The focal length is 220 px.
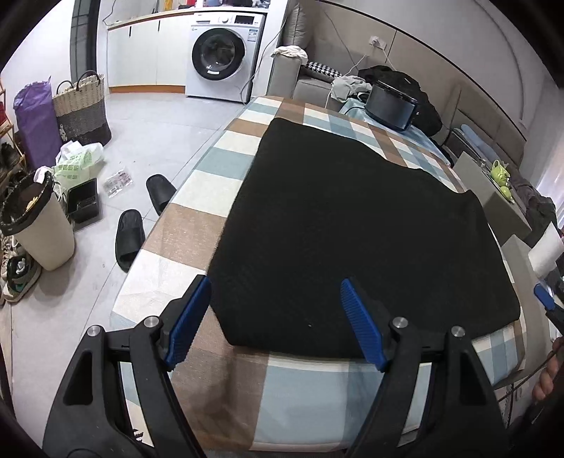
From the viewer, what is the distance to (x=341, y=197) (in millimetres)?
295

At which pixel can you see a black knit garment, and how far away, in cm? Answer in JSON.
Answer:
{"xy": [356, 226], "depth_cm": 26.2}

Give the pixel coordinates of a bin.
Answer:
(36,226)

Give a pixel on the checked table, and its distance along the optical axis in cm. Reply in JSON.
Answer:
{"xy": [198, 226], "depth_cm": 23.3}

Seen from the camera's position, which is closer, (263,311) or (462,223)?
(263,311)

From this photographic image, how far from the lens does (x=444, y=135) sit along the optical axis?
2108mm

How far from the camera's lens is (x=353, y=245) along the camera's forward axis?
24.0 cm

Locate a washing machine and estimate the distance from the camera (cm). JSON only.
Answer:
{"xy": [219, 57], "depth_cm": 173.8}

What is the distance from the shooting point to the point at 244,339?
154 mm

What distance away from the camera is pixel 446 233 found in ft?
0.964

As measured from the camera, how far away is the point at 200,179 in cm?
29.0

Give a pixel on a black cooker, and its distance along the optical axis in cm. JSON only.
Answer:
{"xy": [388, 103], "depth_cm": 106.4}

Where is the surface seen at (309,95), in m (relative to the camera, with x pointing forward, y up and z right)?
(1.749, 1.147, 0.307)

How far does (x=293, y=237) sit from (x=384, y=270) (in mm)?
113

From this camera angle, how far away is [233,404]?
11.9 centimetres

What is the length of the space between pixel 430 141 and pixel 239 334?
1.796 meters

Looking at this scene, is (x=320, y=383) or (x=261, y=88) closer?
(x=320, y=383)

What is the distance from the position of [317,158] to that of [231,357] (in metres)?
0.316

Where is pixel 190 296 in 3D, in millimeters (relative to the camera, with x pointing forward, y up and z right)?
(93, -36, -40)

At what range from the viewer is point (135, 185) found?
1.009m

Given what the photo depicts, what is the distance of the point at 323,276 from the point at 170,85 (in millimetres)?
2827

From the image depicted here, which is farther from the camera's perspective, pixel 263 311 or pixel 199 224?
pixel 199 224
